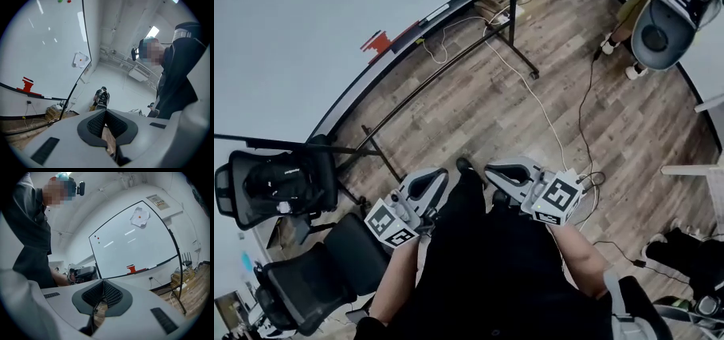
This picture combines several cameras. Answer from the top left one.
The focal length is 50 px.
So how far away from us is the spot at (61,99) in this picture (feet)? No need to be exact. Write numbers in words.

two feet

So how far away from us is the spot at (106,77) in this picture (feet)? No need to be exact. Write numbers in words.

eight feet

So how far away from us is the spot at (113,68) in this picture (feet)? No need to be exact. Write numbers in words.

nine feet

